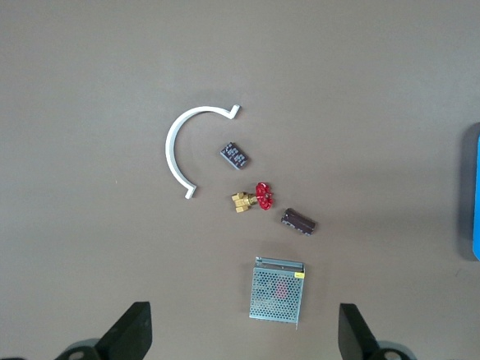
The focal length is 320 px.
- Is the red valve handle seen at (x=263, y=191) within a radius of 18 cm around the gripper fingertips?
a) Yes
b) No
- b
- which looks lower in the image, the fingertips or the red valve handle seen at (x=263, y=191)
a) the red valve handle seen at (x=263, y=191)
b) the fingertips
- b
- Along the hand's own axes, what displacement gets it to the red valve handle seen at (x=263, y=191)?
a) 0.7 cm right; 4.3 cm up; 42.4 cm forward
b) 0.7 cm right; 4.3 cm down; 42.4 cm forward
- a
